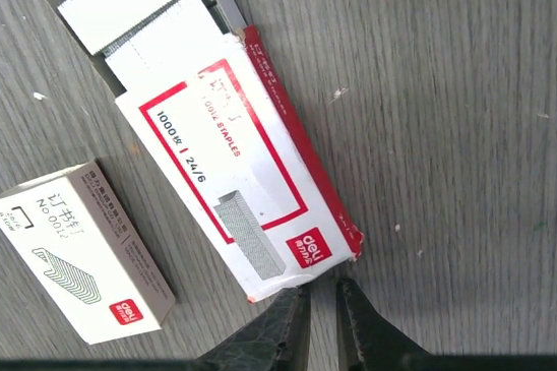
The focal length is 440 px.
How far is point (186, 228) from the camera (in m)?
0.143
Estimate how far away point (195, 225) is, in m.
0.142
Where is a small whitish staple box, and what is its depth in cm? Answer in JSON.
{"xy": [79, 250], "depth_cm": 13.0}
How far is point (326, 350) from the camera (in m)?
0.165
